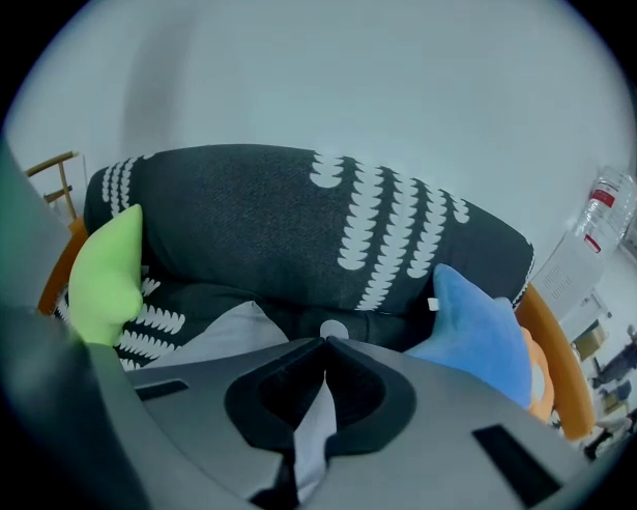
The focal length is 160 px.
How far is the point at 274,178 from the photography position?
23.1cm

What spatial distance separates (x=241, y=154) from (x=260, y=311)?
0.291 metres

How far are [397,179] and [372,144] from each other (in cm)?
8.3

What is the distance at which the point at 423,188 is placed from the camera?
243 millimetres

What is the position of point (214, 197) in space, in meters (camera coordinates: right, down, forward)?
(-0.180, -0.100, 0.237)

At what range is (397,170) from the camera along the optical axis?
26.6 cm

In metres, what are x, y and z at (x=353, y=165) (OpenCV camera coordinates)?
(0.058, -0.150, 0.238)

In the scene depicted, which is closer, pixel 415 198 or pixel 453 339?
pixel 453 339

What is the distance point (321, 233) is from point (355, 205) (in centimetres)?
7.2

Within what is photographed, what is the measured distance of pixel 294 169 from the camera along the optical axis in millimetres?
230

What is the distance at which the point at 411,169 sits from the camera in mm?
261

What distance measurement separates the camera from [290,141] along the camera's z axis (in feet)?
0.826

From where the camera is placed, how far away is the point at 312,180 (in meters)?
0.234

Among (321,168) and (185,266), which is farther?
(185,266)

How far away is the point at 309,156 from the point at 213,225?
206 mm

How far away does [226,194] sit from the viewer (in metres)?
0.236

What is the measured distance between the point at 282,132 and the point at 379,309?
1.357 ft

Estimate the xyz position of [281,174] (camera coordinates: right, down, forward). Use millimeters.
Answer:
(-59, -127, 230)

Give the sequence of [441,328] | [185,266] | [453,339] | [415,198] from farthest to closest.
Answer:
[185,266], [415,198], [441,328], [453,339]

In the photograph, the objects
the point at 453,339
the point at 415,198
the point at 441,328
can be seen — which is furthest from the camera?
the point at 415,198

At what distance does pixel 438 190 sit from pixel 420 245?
12.4cm

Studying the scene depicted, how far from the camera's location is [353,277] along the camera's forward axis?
29.1cm

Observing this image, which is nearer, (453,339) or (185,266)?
(453,339)
